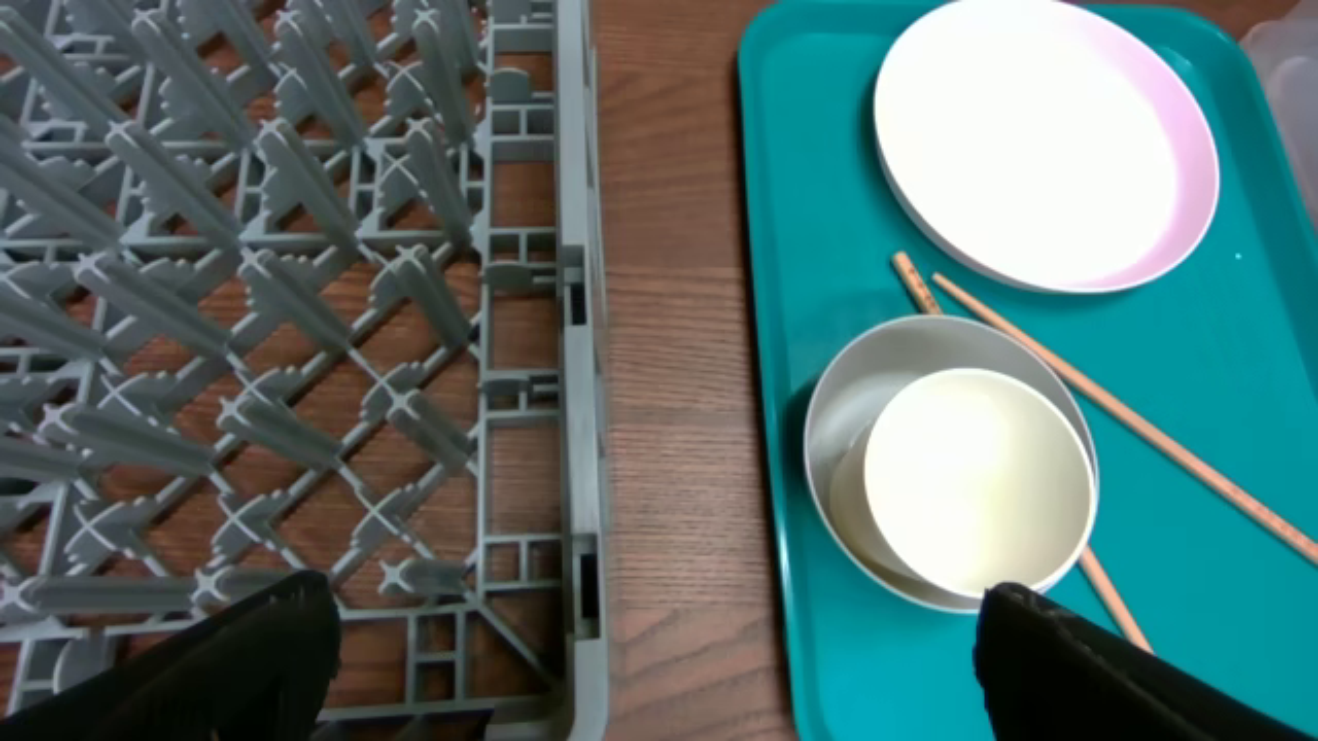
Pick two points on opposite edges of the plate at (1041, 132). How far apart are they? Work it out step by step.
True size ≈ 18.7 cm
Opposite edges: (878, 147), (1216, 147)
Size in pixels = 1216 - 878 = 338 px
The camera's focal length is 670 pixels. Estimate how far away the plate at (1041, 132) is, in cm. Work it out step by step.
Depth = focal length × true size / size in pixels = 670 × 18.7 / 338 = 37.1 cm
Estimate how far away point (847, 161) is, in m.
0.36
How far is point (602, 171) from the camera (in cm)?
34.9
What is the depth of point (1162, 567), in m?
0.30
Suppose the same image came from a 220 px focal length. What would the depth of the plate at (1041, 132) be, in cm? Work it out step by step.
Depth = focal length × true size / size in pixels = 220 × 18.7 / 338 = 12.2 cm
